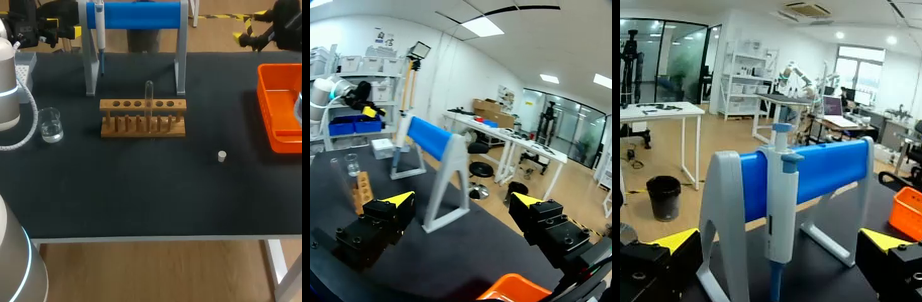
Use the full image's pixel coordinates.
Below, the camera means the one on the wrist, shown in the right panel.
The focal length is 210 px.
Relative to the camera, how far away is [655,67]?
15.252 feet

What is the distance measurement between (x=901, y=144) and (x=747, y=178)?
4.175 meters

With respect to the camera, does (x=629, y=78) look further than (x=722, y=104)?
No

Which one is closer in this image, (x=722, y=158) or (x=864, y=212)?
(x=722, y=158)

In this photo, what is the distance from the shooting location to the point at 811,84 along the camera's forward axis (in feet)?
9.156

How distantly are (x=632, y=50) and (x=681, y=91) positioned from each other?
3298 millimetres

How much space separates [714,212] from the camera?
20.2 cm

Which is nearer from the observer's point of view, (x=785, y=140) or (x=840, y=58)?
(x=785, y=140)

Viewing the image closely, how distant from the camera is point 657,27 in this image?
424.0 cm

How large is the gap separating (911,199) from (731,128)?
3.659 m

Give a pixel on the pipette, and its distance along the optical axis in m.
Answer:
(780,205), 0.200 m

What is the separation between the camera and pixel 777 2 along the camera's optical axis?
11.272 feet

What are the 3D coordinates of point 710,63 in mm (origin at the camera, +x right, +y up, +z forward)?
(-1692, 2438, 5448)

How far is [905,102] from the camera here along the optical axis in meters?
4.482

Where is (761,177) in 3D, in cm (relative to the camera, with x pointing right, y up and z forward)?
(-0.9, -2.6, 21.1)

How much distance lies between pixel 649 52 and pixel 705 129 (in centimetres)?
295.0

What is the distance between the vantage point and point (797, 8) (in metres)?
3.581

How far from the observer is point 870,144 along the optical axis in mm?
358
